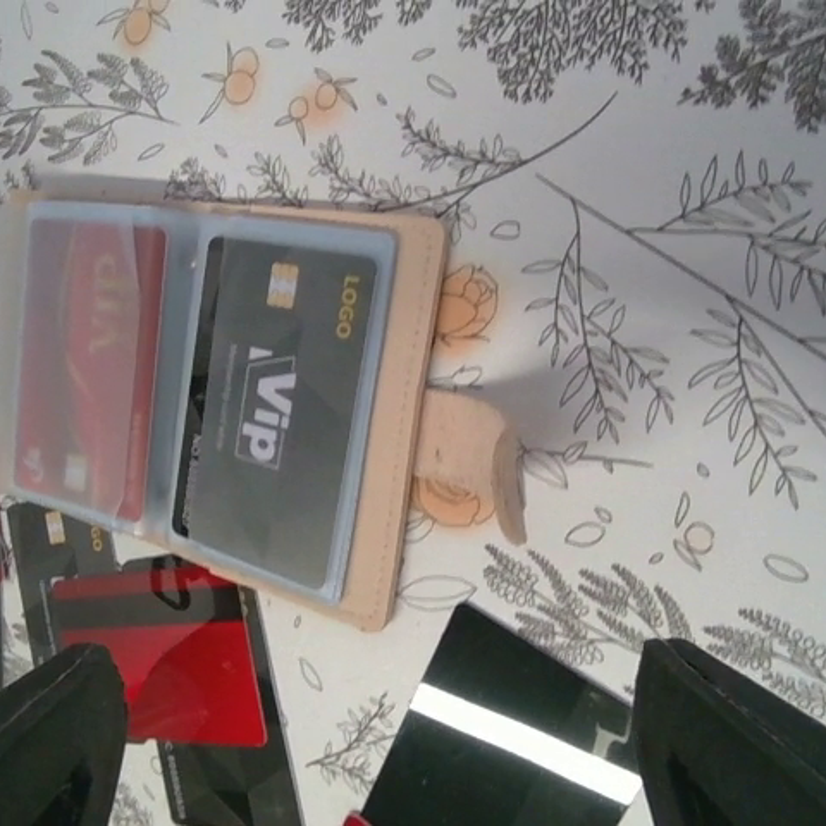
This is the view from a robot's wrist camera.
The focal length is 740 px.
Operator: Longest side of the black VIP credit card at 284,293 — how long? Measure in cm.
Robot: 8.5
Operator: Distance of the black VIP credit card at 284,293 from the lens? Measure in cm.
Robot: 19.1
